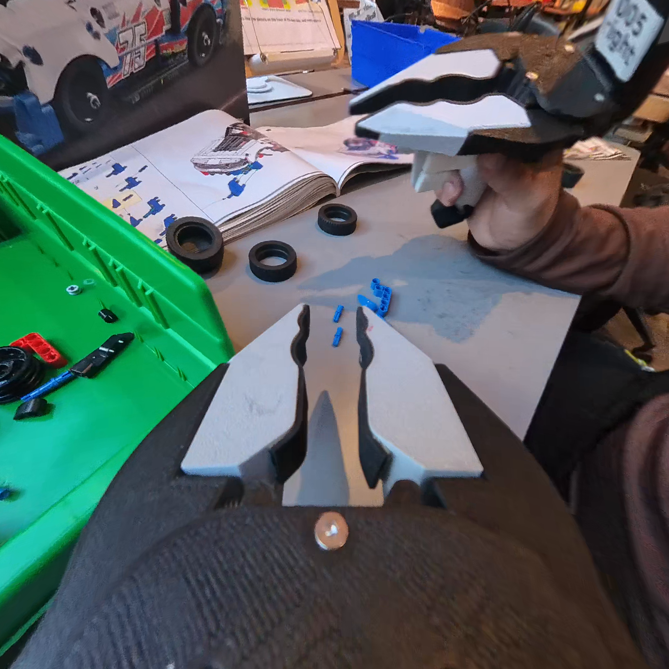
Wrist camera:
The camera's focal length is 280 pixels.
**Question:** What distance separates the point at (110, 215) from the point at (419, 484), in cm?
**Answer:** They're about 14.9 centimetres apart.

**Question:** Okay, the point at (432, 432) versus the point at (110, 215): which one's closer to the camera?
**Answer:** I'd say the point at (432, 432).

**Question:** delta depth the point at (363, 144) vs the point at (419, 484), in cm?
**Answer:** Around 40.3 centimetres deeper.

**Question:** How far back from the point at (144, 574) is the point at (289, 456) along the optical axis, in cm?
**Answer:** Just about 2.7 centimetres.

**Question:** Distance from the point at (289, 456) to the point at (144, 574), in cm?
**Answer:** My estimate is 3.4 centimetres.

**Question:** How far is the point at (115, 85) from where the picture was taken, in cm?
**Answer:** 30.1 centimetres.

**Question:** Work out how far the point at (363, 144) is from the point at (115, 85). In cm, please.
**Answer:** Roughly 33.2 centimetres in a straight line.

